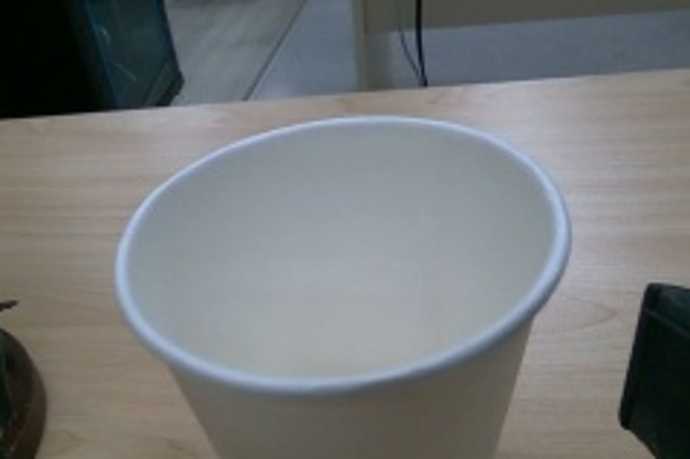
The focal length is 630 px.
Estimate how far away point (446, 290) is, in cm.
14.2
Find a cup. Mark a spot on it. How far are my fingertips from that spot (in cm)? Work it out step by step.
Where the fingertips would meet: pixel (310, 316), depth ≈ 11.2 cm
Cup: pixel (345, 255), depth ≈ 15.0 cm
Forward = object depth − fingertip depth = 15.0 − 11.2 = 3.8 cm
Right of the fingertips ≈ 1.1 cm
Down from the fingertips ≈ -1.2 cm
Distance = √(forward² + right² + down²) = √(3.8² + 1.1² + (-1.2)²) = 4.1 cm
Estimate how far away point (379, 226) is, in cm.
14.5
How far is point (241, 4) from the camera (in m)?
2.873
